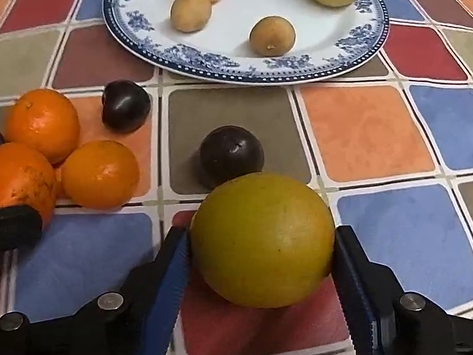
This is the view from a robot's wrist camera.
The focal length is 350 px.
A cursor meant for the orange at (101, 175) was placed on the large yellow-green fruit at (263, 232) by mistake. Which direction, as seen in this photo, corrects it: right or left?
Left.
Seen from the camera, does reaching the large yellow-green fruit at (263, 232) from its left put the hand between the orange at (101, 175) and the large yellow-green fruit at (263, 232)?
Yes.
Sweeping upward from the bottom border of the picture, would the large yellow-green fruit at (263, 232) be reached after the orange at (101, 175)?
No.
